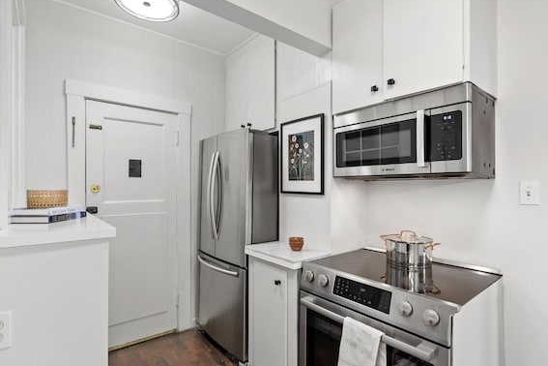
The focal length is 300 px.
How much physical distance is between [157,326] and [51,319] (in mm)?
2005

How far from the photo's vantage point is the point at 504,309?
1.55 metres

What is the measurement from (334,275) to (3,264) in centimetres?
135

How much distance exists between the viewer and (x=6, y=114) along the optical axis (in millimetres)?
1238

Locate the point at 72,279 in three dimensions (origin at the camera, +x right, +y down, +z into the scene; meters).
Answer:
(-0.69, 0.33, 1.00)

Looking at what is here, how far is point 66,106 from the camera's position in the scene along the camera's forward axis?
2301mm

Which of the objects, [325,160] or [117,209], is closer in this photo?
[325,160]

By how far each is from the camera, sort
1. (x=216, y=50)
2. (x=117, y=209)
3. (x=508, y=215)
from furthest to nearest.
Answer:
1. (x=216, y=50)
2. (x=117, y=209)
3. (x=508, y=215)

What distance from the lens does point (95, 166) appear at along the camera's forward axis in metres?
2.43

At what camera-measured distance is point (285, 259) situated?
1798 mm

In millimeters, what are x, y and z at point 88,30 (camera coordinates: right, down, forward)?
(-1519, -1245, 2411)

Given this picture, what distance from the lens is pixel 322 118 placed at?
6.66ft

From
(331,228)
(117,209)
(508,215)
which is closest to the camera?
(508,215)

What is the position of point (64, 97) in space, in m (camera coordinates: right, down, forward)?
(-1.64, -0.67, 2.30)

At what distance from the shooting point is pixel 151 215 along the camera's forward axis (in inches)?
106

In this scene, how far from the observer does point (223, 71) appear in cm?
324

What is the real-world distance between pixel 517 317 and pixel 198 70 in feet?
10.2

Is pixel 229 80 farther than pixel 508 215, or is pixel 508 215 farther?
pixel 229 80

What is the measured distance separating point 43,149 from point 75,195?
399 mm

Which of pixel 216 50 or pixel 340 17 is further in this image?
pixel 216 50

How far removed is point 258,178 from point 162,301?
5.00 feet

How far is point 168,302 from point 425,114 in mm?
2631

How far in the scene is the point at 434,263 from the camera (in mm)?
1800
